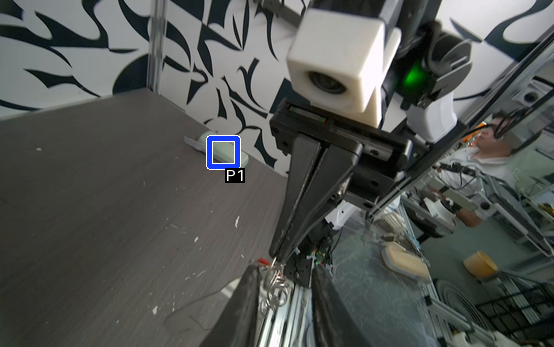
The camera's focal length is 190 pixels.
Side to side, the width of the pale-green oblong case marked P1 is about 0.08 m.
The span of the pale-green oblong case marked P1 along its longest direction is 0.18 m.
